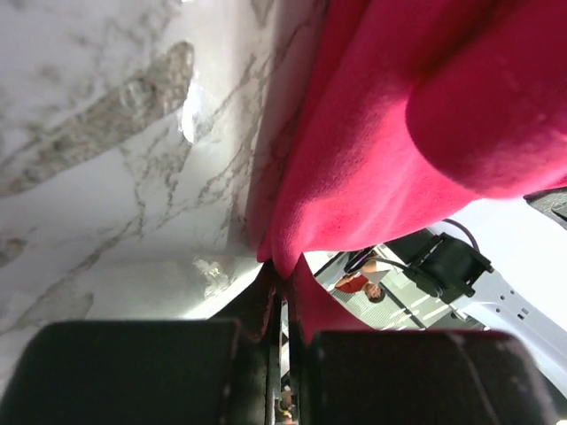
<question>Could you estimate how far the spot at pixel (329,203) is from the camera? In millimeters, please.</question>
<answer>93 millimeters</answer>
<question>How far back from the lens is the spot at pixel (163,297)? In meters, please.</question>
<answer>0.094 meters</answer>
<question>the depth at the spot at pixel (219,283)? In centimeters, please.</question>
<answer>12.5 centimeters</answer>
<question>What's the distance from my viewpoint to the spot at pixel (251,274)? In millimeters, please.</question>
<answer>151 millimeters</answer>
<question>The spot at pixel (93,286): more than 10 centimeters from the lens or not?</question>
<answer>No</answer>
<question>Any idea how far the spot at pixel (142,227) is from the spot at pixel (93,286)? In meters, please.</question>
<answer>0.015 meters</answer>
